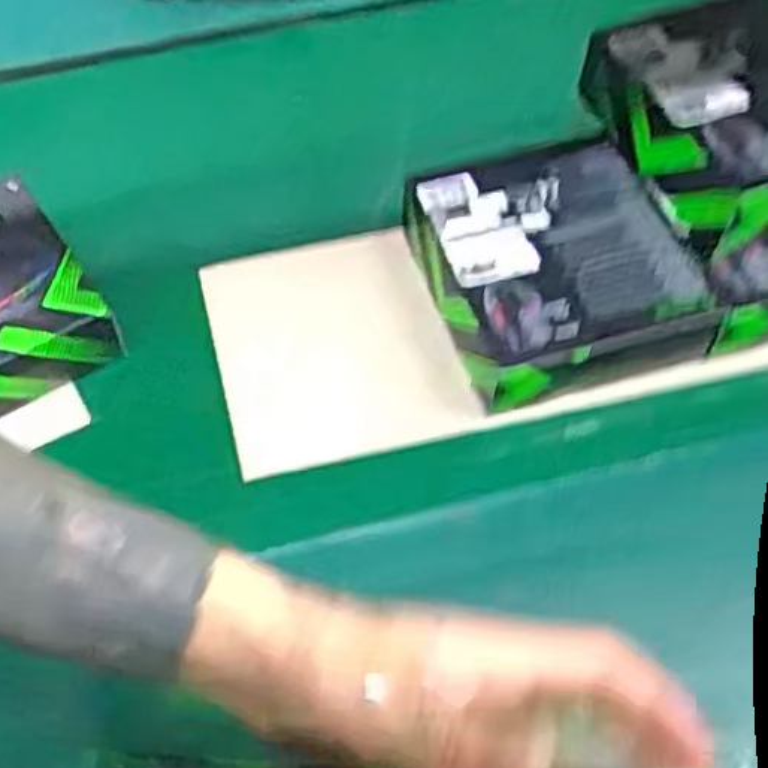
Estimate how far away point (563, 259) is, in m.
0.644
